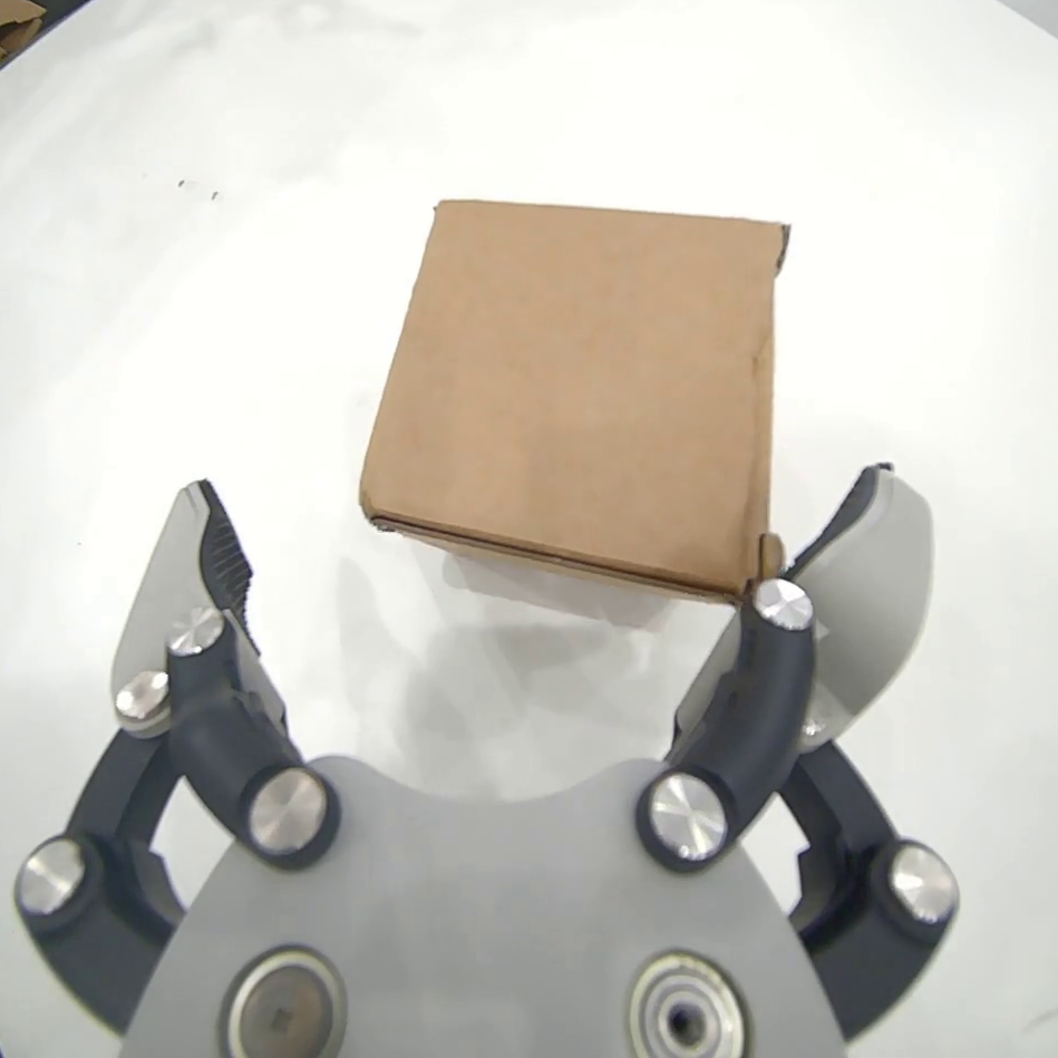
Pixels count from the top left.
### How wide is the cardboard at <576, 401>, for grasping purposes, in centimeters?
I'd estimate 7.9cm.

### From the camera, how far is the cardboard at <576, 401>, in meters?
It's 0.103m away.

